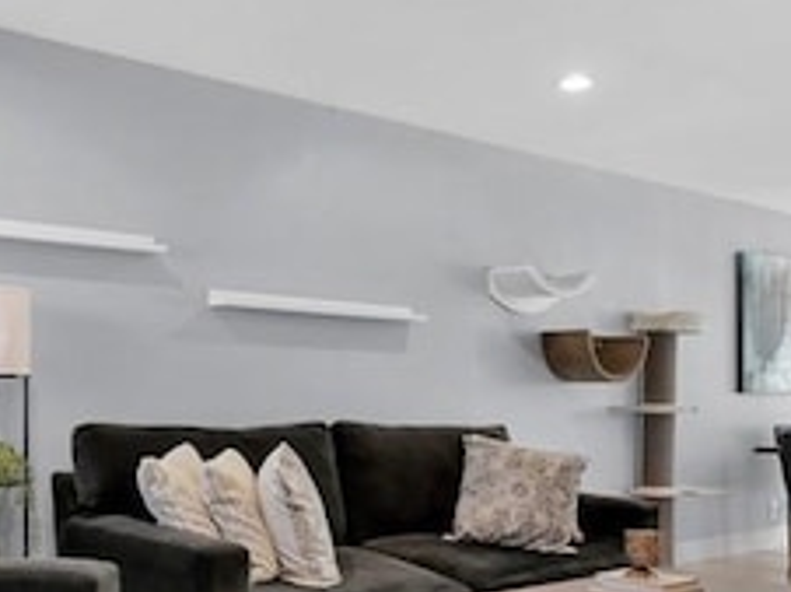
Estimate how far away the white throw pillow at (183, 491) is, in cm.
335.4
